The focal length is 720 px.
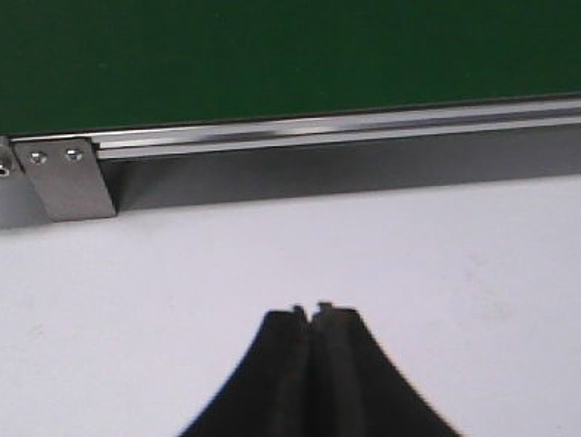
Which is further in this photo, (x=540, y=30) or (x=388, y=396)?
(x=540, y=30)

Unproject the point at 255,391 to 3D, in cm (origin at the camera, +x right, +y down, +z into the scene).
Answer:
(-0.4, 2.2, 9.3)

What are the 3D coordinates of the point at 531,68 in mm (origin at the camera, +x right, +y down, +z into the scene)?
(118, -73, 349)

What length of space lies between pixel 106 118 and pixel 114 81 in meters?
0.022

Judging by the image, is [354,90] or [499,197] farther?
[499,197]

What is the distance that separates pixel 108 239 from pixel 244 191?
0.247 feet

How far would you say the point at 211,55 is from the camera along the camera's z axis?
0.351m

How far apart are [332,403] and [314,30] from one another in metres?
0.294

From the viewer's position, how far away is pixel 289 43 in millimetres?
356

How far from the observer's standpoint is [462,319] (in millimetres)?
358

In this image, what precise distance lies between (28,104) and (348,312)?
262 mm

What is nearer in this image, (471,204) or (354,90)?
(354,90)

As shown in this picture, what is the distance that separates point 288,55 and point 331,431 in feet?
0.934

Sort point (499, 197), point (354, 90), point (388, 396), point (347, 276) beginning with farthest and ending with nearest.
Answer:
point (499, 197), point (347, 276), point (354, 90), point (388, 396)

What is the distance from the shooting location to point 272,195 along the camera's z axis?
0.393 meters

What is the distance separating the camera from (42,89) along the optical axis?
0.339m

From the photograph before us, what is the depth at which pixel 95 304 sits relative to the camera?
1.182 ft

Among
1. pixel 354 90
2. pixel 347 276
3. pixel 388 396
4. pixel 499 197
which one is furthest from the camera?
pixel 499 197

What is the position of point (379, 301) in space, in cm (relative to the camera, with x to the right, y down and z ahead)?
(4.5, 4.2, 36.3)

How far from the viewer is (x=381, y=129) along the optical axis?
0.342 meters

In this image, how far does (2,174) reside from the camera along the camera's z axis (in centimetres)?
33.2

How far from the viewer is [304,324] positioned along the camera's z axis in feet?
0.389

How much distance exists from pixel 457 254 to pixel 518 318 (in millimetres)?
43
